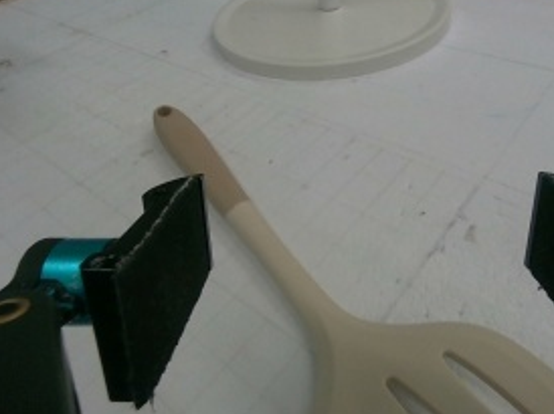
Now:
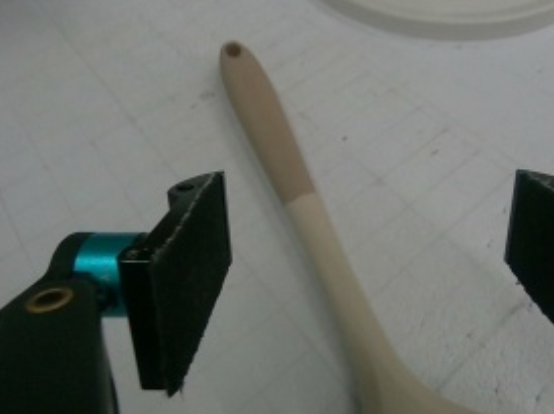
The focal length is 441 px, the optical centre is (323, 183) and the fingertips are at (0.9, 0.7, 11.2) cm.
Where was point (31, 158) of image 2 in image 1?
out of view
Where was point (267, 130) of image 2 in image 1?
[203, 165]
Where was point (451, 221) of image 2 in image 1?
[368, 202]
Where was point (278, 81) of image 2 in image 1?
[207, 131]
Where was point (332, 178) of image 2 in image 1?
[264, 192]
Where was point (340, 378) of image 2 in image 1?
[295, 337]
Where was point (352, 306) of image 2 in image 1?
[296, 280]
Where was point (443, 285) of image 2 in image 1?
[370, 249]
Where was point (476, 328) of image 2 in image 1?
[402, 274]
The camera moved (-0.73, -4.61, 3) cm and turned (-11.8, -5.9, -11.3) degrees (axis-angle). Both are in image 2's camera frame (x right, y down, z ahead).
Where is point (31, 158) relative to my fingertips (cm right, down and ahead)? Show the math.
Match in image 1: out of view, so can't triangulate
Depth by eye ≈ 22.5 cm
Right of the camera = (x - centre x) × depth / focal length = (31 - 323) × 22.5 / 441 = -14.9 cm
Down from the camera = (y - centre y) × depth / focal length = (158 - 183) × 22.5 / 441 = -1.3 cm
Offset = (right, down, depth) - fingertips = (-14.9, -1.3, 22.5) - (0.9, 0.7, 11.2) = (-15.8, -2.0, 11.3) cm
Between the fingers? no
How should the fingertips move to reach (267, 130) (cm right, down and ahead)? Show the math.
Match in image 1: (203, 165)
Lens distortion: small
With the camera's turn undone = (203, 165) rotated by (11.8, 5.9, 11.3) degrees = (262, 55)
Disparity in y = 55 - 130 = -75 px
Pixels from centre = 55 - 183 = -128 px
Depth = (focal length × move down - pixels from centre × move ahead) / disparity = (441 × (-4.61) - (-128) × 3) / (-75) = (-2033.01 - (-384)) / (-75) = -1649.01 / (-75) = 22.0 cm
Right of the camera = (x - centre x) × depth / focal length = (267 - 323) × 22.0 / 441 = -2.8 cm
Down from the camera = (y - centre y) × depth / focal length = (130 - 183) × 22.0 / 441 = -2.6 cm
Offset = (right, down, depth) - fingertips = (-2.8, -2.6, 22.0) - (0.9, 0.7, 11.2) = (-3.7, -3.3, 10.8) cm
Between the fingers? no
